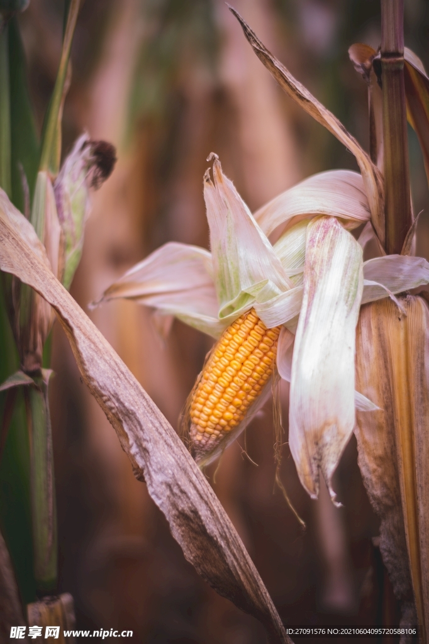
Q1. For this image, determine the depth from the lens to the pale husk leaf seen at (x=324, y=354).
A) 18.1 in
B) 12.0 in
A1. B

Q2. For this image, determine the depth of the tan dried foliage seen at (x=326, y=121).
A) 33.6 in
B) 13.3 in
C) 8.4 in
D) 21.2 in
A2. B

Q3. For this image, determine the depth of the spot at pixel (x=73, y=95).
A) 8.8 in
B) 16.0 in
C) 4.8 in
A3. B

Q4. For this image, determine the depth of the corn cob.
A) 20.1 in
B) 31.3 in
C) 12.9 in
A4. C

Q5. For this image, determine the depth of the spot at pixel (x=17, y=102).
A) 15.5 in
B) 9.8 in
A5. A

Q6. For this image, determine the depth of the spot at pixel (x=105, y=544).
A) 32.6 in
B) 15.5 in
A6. B

